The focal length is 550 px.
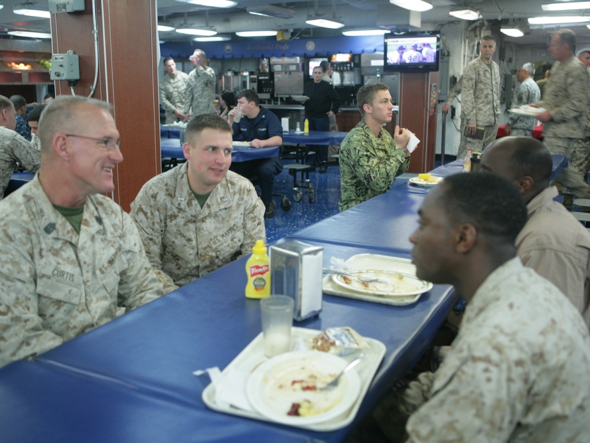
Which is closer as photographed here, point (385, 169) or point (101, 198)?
point (101, 198)

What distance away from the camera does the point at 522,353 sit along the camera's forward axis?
3.36ft

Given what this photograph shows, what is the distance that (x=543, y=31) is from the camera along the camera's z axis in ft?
53.2

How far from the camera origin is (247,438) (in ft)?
3.80

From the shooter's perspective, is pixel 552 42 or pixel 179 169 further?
pixel 552 42

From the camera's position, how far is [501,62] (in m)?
16.3

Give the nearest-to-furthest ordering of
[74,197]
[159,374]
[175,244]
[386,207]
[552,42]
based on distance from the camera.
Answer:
1. [159,374]
2. [74,197]
3. [175,244]
4. [386,207]
5. [552,42]

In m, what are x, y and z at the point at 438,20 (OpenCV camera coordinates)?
(2.90, -4.06, 11.28)

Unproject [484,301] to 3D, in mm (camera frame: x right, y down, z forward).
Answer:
(401, 168, 1178)

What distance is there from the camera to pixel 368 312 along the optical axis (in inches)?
72.6

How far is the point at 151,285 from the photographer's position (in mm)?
2233

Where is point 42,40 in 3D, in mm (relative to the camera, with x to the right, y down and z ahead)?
(-7723, -5513, 16841)

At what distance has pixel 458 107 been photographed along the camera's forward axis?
1209 cm

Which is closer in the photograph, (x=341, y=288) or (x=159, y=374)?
(x=159, y=374)

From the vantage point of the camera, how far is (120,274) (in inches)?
84.1

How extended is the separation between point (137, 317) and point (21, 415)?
22.5 inches

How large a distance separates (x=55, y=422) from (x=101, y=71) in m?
3.62

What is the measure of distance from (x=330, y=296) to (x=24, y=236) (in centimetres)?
104

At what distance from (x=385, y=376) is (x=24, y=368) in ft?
3.05

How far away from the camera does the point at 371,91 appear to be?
422cm

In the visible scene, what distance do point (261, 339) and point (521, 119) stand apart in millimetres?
8705

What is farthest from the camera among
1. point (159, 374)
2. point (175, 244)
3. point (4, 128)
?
point (4, 128)

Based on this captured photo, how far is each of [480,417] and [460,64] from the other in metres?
11.6
